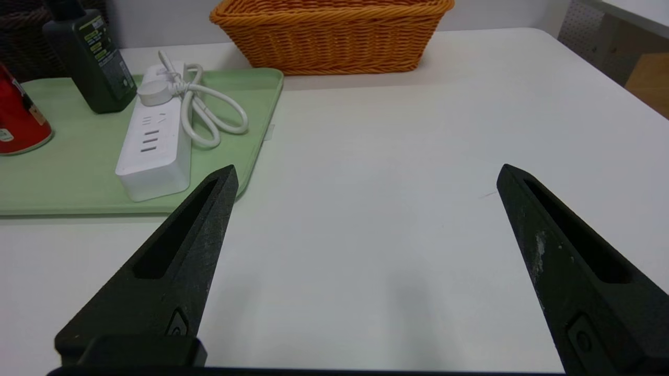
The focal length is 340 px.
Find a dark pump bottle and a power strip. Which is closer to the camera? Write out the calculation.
Dark pump bottle: pixel (77, 34), depth ≈ 35.0 cm
Power strip: pixel (154, 158), depth ≈ 27.9 cm
Compare the depths: 27.9 < 35.0
Closer: power strip
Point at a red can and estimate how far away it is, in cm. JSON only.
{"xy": [26, 132], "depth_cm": 34.7}
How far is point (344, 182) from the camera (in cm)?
29.1
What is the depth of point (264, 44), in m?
0.422
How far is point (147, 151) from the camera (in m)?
0.287
